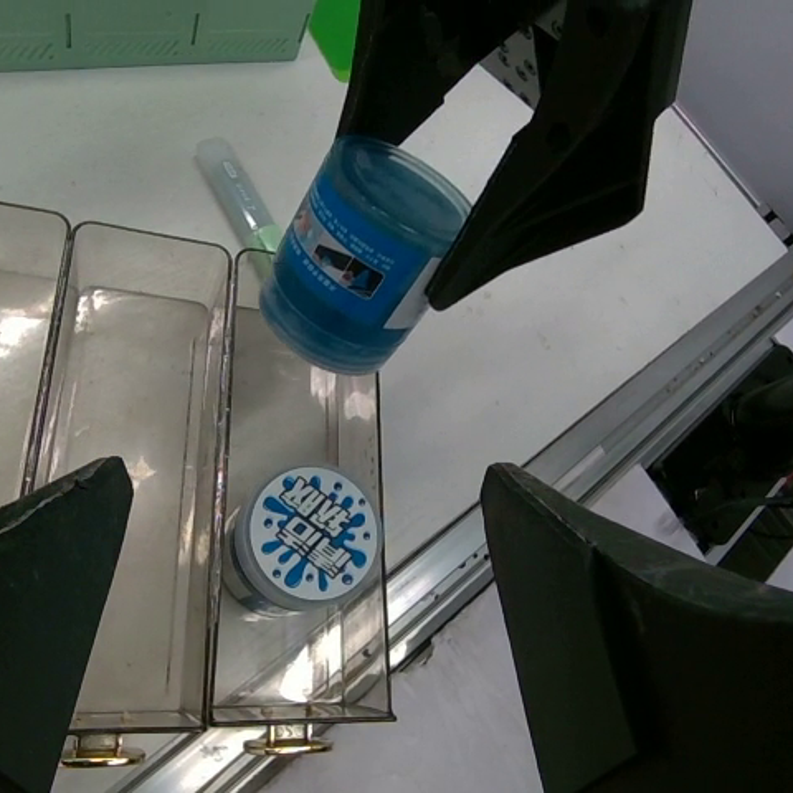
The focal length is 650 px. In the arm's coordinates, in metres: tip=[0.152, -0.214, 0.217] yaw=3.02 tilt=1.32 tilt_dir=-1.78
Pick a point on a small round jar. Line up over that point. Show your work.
Small round jar: pixel (303, 544)
Where the gripper would land: (178, 591)
Gap right in the picture ~ 0.043 m
Gap up in the picture ~ 0.012 m
Picture right, in the arm's axes = (cos(yaw), sin(yaw)) = (cos(3.02), sin(3.02)) = (-0.993, 0.121)
Picture up, in the arm's axes = (-sin(yaw), cos(yaw)) = (-0.121, -0.993)
Move = gap right * picture right + gap up * picture up = 0.043 * (-0.993, 0.121) + 0.012 * (-0.121, -0.993) = (-0.044, -0.007) m
New position = tip + move = (0.152, -0.214) + (-0.044, -0.007) = (0.108, -0.221) m
Length of the move = sqrt((-0.044)**2 + (-0.007)**2) = 0.045 m
Lined up already (within 0.02 m)? 0.045 >= 0.02, so no
